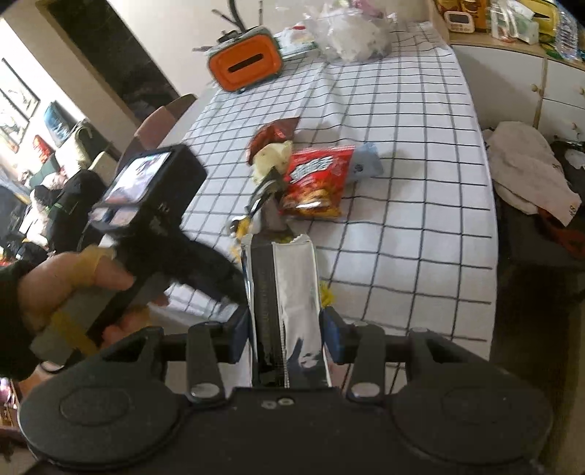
Please identify which of the spot at (258, 56) and the spot at (285, 334) is nearest the camera.
spot at (285, 334)

Measure how far the spot at (286, 192) and the spot at (258, 56) are from each other. Report lengths in cm. Just the number.
48.2

What's nearer the camera in this picture, the spot at (286, 192) or the spot at (305, 338)?
spot at (305, 338)

How far is the spot at (285, 334) away from the spot at (489, 99) (cm)? Just the number.
82.6

